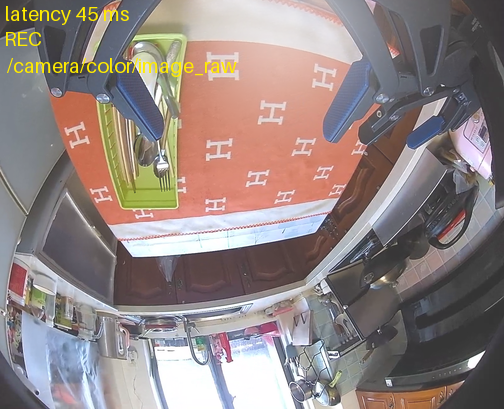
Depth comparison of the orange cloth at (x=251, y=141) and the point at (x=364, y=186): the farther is the point at (x=364, y=186).
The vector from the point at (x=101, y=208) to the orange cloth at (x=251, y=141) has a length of 45.1 cm.
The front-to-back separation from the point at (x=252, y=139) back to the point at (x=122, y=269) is 72.3 cm.
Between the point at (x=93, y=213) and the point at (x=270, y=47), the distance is 121.3 cm.
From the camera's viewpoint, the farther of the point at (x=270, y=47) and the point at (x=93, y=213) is the point at (x=93, y=213).
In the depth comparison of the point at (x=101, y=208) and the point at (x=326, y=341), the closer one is the point at (x=101, y=208).
